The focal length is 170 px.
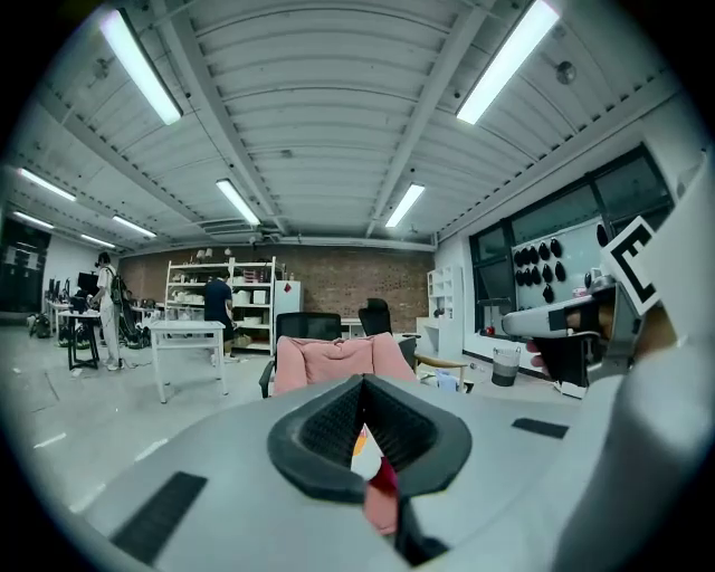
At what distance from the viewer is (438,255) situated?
409.0 cm

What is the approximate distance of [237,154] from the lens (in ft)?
4.432

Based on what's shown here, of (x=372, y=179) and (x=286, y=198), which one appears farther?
(x=286, y=198)

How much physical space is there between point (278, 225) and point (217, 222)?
1416 mm

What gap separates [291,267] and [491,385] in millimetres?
4332

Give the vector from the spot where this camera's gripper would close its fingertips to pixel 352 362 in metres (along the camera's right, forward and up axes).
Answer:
(-0.051, 0.712, -0.319)

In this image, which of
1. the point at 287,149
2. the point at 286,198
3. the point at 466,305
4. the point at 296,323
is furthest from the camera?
the point at 466,305

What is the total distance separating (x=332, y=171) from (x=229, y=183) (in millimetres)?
1379

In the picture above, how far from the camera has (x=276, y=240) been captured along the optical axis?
3.574 metres

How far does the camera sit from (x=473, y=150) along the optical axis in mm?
1471

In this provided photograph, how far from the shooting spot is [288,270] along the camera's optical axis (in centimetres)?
381.0

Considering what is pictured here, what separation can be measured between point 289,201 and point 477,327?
4.412 meters

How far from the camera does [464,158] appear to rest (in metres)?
1.626

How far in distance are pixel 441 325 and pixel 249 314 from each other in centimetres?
407.7

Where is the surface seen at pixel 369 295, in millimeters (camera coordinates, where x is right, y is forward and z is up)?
(197, 4010, -137)

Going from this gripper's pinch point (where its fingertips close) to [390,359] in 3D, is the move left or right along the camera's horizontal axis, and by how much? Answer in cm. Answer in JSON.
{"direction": "right", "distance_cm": 14.5}

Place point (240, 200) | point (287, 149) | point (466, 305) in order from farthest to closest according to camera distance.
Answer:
point (466, 305)
point (240, 200)
point (287, 149)

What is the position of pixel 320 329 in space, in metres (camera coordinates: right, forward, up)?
(-0.306, 1.229, -0.295)

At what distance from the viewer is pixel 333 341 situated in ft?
2.933

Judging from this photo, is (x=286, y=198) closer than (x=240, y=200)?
No

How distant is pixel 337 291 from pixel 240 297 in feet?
6.959

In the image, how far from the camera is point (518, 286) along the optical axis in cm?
223.8

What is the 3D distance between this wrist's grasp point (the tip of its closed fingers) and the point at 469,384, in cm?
128.3

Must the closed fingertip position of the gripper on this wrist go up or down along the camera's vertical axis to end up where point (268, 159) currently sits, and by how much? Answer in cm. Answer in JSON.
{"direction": "up", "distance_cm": 175.0}

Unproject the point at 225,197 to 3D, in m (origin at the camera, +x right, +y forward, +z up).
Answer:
(-2.404, 2.288, 1.644)

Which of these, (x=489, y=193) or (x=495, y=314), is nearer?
(x=489, y=193)

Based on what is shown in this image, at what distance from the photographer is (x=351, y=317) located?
3.905m
